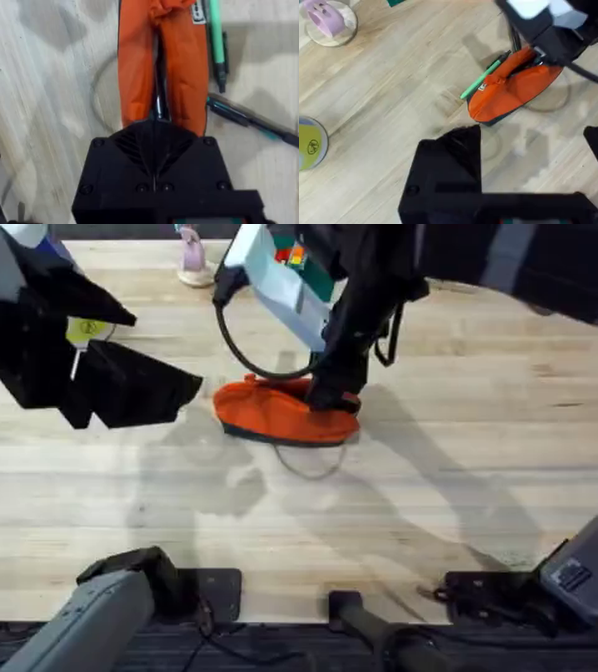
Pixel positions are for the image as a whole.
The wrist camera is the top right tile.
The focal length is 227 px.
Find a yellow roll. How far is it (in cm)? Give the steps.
Pixel: (302, 149)
Endpoints: (306, 117), (306, 169)
Span in pixels = 169 - 117 = 52 px
Physical span ≈ 9.6 cm
Distance from the camera = focal length · physical span / span in pixels = 227 · 9.6 / 52 = 41.9 cm
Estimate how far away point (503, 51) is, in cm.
48.7
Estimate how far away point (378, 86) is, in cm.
46.9
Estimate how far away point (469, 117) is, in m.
0.468
